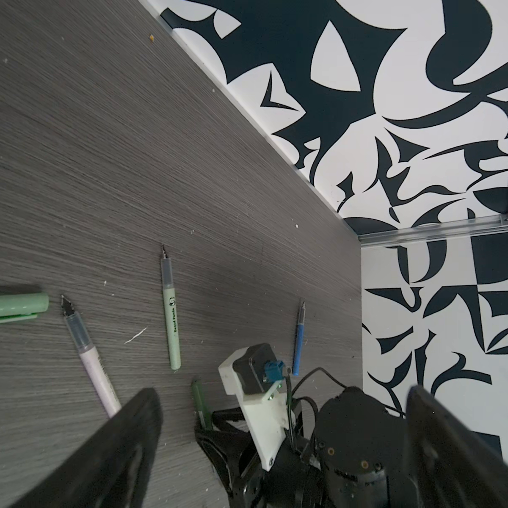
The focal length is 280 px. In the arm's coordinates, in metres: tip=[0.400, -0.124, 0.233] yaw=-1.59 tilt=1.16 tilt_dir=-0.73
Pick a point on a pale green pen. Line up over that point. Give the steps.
Pale green pen: at (168, 291)
Spot straight below the gripper: (276, 406)
Offset right in the image ≈ 0.101 m, ignoring height (the point only appears left of the landing spot because of the viewpoint)
Offset up in the image ≈ 0.065 m
Image right, in the arm's axes = (cos(yaw), sin(yaw)) = (cos(-1.59), sin(-1.59)) = (-0.019, -1.000)
Image up, in the arm's axes = (-sin(yaw), cos(yaw)) = (1.000, -0.019)
Move = offset right × image right + offset up × image up = 0.101 × (-0.019, -1.000) + 0.065 × (1.000, -0.019) = (0.063, -0.102) m
New position = tip + move = (0.400, -0.124) + (0.063, -0.102) = (0.463, -0.226) m
Distance to move = √(0.063² + (-0.102)²) = 0.120 m
Lined up before moving (within 0.02 m)? 0.120 ≥ 0.02, so no
